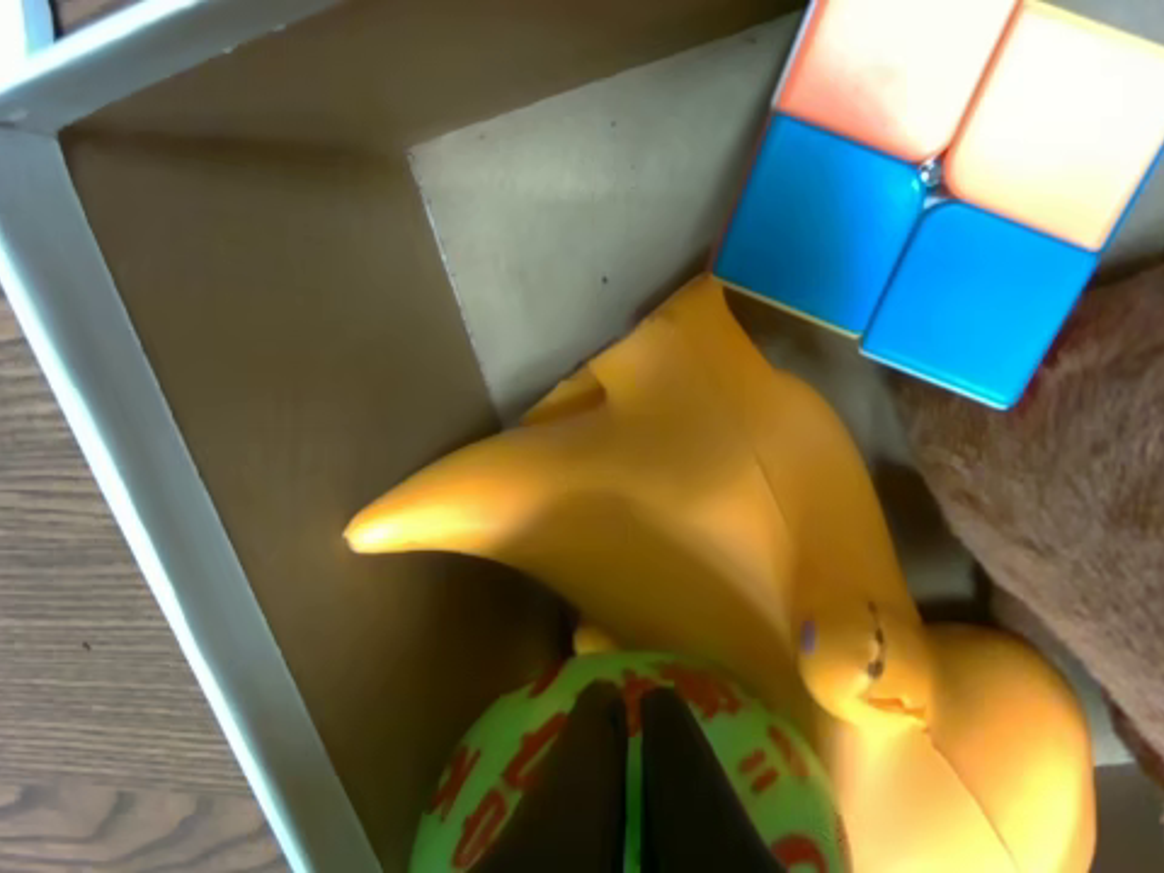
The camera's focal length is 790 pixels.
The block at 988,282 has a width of 0.023m.
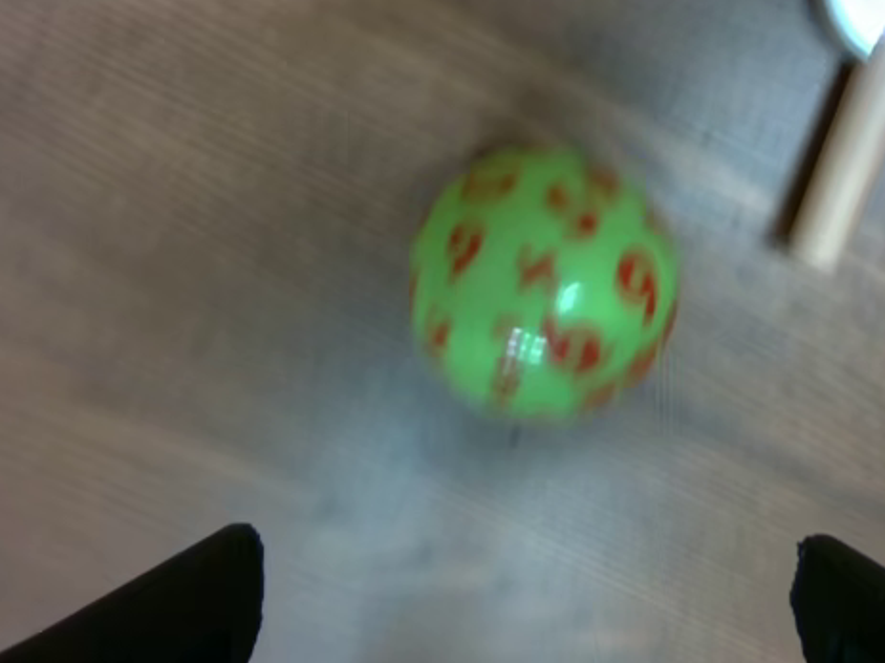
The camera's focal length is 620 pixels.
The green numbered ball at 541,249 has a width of 0.058m.
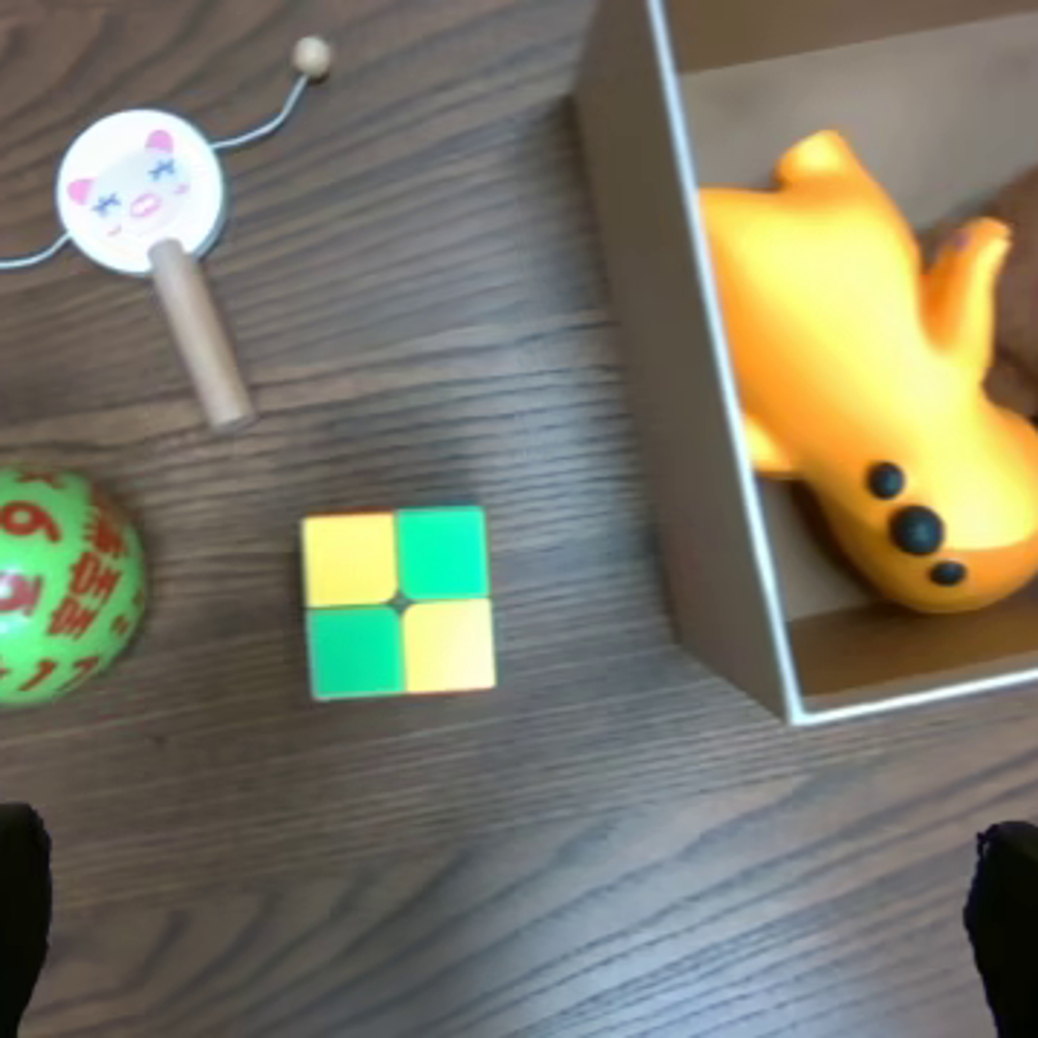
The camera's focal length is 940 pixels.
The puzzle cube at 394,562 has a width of 0.048m.
